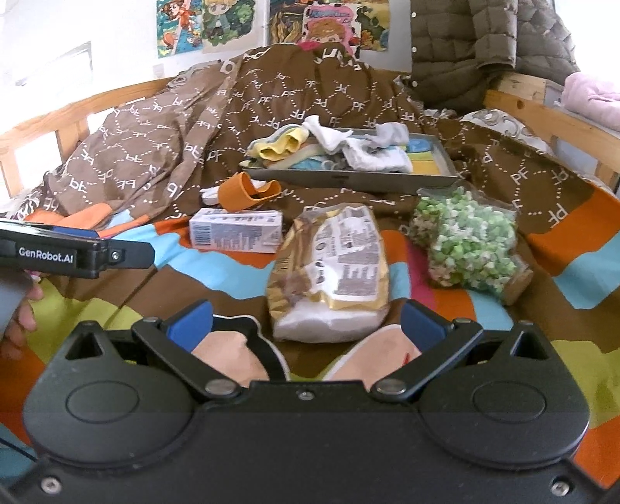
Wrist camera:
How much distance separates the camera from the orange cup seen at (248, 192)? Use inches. Approximately 17.5 inches.
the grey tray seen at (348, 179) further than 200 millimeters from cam Yes.
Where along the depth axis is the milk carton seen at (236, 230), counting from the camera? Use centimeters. Approximately 40.3 centimeters.
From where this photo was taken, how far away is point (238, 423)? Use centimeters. Approximately 4.8 centimeters.
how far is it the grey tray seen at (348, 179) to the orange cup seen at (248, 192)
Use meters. Approximately 0.183 meters.
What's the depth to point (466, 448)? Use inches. Approximately 1.5 inches.
